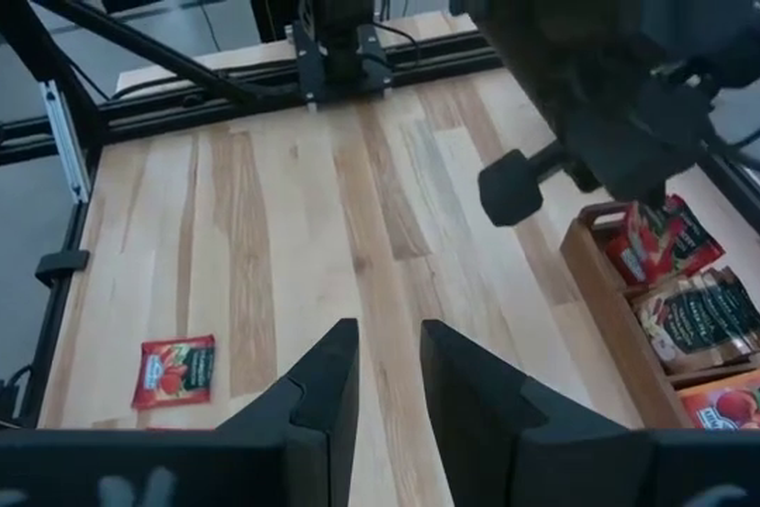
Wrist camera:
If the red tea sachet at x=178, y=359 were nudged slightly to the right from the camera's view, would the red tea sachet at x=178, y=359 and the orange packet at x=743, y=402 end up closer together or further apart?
Closer together.
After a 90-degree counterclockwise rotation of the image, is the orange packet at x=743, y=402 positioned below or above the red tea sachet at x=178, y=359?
Above.
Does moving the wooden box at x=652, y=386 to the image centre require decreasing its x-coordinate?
Yes.
